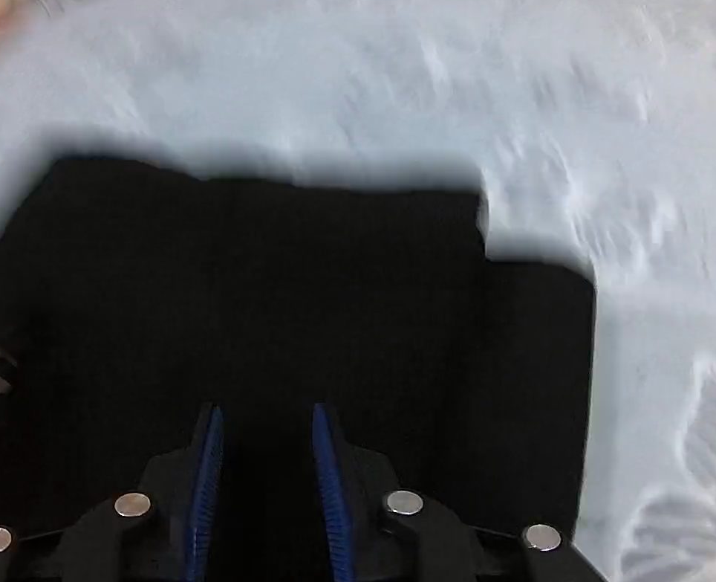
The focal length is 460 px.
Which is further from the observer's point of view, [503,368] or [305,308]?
[305,308]

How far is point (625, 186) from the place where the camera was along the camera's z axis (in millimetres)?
237

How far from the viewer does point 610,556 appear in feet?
0.44

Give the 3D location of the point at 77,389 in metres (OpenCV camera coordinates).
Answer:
(-0.111, 0.040, 0.157)

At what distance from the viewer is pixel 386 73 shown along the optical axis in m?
0.33

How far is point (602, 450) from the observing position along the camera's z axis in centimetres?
16.0

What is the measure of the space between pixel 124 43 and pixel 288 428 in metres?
0.61

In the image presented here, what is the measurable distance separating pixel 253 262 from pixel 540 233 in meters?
0.14

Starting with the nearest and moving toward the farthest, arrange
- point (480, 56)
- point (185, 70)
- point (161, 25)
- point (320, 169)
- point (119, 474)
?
point (119, 474)
point (320, 169)
point (480, 56)
point (185, 70)
point (161, 25)

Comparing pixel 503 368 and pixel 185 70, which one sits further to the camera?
pixel 185 70

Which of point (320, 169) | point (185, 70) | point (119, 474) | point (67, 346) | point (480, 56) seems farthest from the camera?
point (185, 70)

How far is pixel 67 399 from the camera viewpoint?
0.15 meters

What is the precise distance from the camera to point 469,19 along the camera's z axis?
383 millimetres

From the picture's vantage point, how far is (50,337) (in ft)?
0.52

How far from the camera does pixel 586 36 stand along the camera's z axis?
35.0 cm

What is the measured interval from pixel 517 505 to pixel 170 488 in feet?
0.33

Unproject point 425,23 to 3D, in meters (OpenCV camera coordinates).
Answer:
(0.075, -0.251, 0.385)

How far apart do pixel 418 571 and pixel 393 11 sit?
480 mm

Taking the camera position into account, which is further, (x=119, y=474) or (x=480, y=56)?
(x=480, y=56)

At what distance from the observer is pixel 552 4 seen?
0.40 m

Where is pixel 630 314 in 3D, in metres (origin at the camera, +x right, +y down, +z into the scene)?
(0.131, 0.010, 0.192)

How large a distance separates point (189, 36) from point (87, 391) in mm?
473

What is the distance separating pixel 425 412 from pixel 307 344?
0.163ft
